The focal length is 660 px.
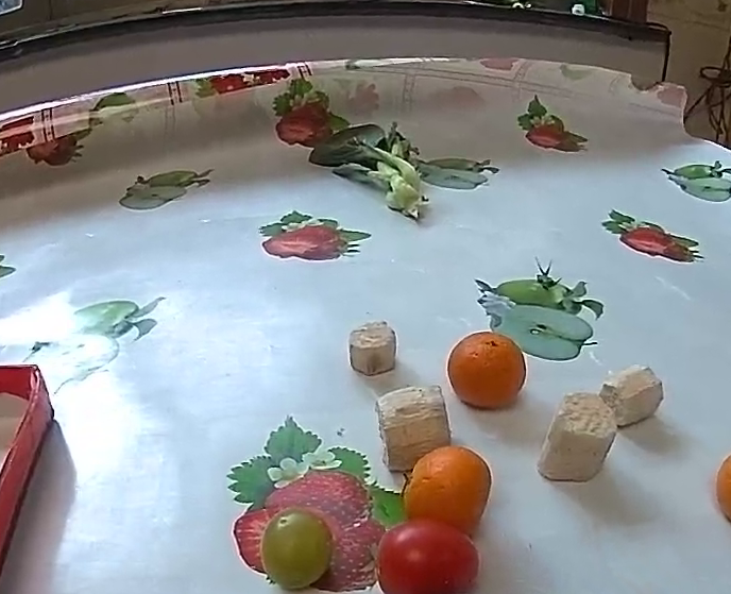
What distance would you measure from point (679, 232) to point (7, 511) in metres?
0.513

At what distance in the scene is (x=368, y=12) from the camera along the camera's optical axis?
1295 mm

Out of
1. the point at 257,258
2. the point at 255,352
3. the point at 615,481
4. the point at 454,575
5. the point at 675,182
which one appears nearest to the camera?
the point at 454,575

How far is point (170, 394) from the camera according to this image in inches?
12.21

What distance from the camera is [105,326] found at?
369mm

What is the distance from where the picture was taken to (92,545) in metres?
0.227

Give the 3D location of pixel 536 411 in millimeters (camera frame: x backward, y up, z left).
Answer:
(-297, -52, -80)

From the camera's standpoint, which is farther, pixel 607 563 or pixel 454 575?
pixel 607 563

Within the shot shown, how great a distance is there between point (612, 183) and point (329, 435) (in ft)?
1.435

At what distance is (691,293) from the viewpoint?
0.409 metres

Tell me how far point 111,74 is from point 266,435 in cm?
125.7

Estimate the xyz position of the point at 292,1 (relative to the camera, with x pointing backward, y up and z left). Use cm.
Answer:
(-126.8, 62.4, 15.4)

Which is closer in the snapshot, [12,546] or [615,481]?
[12,546]

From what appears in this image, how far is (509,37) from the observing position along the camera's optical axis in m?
1.342

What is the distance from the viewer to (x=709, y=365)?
333 mm

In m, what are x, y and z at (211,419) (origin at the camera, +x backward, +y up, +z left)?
(-0.294, -0.055, 0.071)

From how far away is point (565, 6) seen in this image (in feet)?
4.532

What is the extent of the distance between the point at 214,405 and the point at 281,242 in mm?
182

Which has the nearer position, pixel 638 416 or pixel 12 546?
pixel 12 546

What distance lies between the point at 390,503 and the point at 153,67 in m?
1.290

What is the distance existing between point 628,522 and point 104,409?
0.247m

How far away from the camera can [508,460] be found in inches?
10.58

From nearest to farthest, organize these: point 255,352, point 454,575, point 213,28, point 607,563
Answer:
point 454,575
point 607,563
point 255,352
point 213,28
